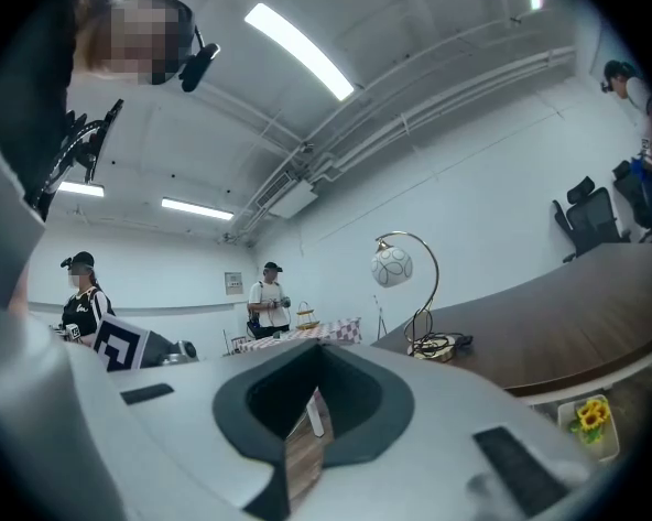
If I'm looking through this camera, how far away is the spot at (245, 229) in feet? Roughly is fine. I'd estimate 12 ft.
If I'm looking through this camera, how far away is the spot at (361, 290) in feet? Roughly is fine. I'd estimate 8 ft.
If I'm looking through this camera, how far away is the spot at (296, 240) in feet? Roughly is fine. I'd estimate 11 ft.
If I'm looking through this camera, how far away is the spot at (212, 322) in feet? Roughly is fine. I'd estimate 10 ft.
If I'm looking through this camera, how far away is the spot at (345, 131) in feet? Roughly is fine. I'd estimate 7 ft.
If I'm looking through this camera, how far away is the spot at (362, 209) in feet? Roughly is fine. I'd estimate 8 ft.
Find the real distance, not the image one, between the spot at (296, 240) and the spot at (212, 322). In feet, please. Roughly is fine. They're about 8 ft apart.
